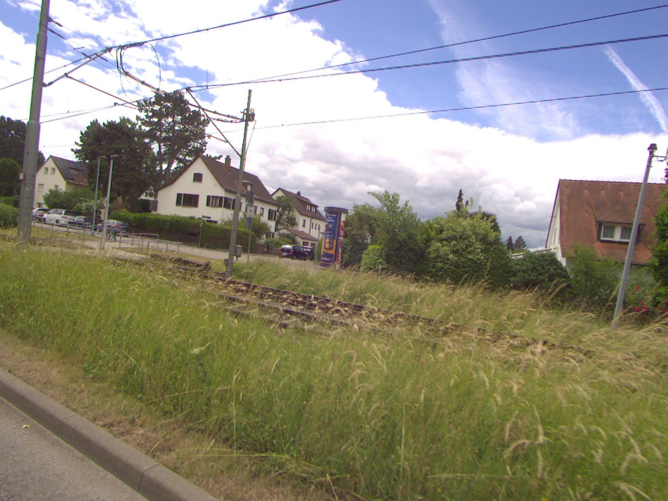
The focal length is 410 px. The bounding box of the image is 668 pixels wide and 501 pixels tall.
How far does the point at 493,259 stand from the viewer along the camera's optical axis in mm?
19894

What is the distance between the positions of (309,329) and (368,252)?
56.0 ft

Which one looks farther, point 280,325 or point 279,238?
point 279,238

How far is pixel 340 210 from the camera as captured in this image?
2715 centimetres

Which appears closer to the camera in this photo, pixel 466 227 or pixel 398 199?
pixel 466 227

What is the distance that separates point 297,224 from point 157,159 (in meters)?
25.0

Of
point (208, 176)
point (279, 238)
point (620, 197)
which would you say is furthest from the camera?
point (279, 238)

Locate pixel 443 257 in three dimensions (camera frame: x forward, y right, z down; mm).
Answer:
(20976, 5607, 365)

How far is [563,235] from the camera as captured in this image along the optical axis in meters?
26.0

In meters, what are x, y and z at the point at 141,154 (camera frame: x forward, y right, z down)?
(67.63, -31.10, -14.94)

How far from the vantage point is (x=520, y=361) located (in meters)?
8.18

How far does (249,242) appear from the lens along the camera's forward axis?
42.7 metres

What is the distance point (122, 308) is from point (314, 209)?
67.7 m

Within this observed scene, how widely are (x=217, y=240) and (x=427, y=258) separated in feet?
79.4

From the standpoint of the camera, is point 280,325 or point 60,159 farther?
point 60,159

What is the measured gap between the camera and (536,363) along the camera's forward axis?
316 inches

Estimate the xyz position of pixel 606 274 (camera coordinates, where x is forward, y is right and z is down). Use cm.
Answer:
(1740, 1165, 97)

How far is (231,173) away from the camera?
53.0m

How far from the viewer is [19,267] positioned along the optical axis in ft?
17.3

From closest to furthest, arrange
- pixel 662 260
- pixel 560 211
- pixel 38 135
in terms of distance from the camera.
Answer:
1. pixel 38 135
2. pixel 662 260
3. pixel 560 211

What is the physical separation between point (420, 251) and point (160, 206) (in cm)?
3910

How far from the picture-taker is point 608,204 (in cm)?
2692

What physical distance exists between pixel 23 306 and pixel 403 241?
18.1 meters
